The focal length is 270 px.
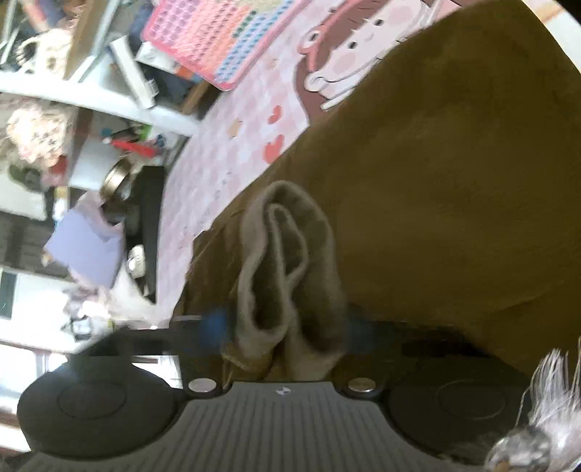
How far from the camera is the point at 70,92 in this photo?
13.78 inches

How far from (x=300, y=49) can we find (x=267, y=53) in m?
0.093

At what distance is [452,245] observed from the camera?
0.363 feet

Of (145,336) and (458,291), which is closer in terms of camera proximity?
(145,336)

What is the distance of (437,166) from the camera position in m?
0.120

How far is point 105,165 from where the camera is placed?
2.558ft

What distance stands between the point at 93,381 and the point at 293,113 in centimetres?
27.2

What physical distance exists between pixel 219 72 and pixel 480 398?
0.493m

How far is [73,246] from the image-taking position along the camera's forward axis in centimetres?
54.8

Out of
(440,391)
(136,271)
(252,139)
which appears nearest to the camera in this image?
(440,391)

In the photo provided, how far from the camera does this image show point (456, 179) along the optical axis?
112 mm

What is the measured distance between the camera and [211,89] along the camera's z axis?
495 millimetres

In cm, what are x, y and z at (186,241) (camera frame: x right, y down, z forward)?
(-15.7, 0.0, 43.4)

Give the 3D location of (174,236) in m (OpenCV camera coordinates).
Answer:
(-0.202, -0.010, 0.492)

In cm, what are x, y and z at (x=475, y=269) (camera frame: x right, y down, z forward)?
(8.9, 1.2, 10.0)

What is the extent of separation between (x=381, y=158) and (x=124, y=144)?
2.064 feet

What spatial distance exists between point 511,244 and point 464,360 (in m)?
0.064

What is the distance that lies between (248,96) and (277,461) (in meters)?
0.409

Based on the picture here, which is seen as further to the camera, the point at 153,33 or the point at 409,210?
the point at 153,33

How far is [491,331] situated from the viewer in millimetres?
87

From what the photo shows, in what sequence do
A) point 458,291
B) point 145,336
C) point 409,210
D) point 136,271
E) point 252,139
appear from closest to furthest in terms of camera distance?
point 145,336
point 458,291
point 409,210
point 252,139
point 136,271

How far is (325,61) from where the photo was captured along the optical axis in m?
0.230

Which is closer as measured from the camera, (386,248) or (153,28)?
(386,248)
